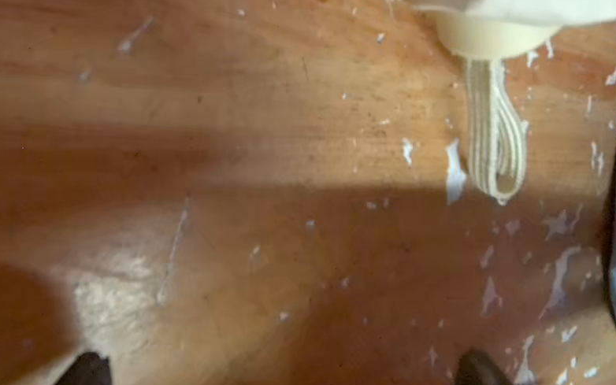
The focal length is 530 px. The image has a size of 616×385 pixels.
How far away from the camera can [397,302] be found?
0.559 feet

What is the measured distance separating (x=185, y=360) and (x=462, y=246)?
98 mm

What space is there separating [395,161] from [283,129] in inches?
1.62

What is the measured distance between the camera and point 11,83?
85 mm

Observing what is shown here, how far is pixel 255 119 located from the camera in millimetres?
118

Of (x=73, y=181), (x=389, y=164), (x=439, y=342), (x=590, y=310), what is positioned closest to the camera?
(x=73, y=181)

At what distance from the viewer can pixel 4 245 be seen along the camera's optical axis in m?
0.09

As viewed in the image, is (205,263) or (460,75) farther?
(460,75)

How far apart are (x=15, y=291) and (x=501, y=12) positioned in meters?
0.10

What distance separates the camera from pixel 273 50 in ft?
0.38

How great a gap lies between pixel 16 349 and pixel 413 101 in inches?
4.23

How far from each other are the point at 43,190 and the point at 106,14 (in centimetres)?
3.2

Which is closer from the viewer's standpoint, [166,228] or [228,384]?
[166,228]

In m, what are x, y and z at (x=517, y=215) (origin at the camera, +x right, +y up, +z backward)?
(0.076, -0.006, -0.201)

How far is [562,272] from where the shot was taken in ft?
0.77

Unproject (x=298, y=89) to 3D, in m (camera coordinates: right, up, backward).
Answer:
(-0.002, 0.023, -0.122)

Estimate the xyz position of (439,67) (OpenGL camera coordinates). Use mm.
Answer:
(38, 34, -150)

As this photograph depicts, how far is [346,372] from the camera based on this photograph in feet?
0.54

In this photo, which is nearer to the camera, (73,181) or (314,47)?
(73,181)

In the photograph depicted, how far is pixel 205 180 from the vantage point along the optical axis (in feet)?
0.38

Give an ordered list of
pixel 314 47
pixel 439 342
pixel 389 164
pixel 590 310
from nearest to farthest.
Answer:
1. pixel 314 47
2. pixel 389 164
3. pixel 439 342
4. pixel 590 310

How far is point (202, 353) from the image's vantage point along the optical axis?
0.13m

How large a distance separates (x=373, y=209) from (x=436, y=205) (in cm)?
2.8
